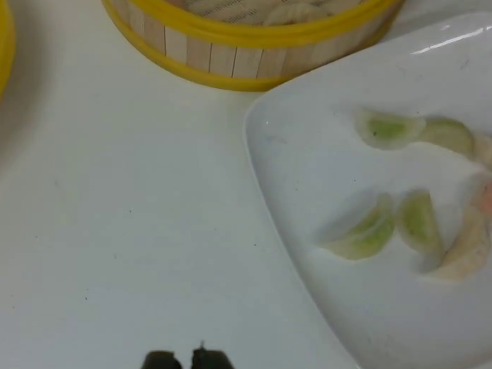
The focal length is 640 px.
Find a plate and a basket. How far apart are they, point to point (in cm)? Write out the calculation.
Plate: at (422, 328), depth ~ 44.1 cm
Basket: at (227, 55), depth ~ 45.5 cm
Difference across the image ~ 23.3 cm
Depth difference = 45.5 - 44.1 = 1.4 cm
Total distance = sqrt(difference across the image**2 + depth difference**2) = sqrt(23.3**2 + 1.4**2) = 23.3 cm
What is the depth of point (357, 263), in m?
0.454
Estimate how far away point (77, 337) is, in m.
0.444
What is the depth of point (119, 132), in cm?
48.8
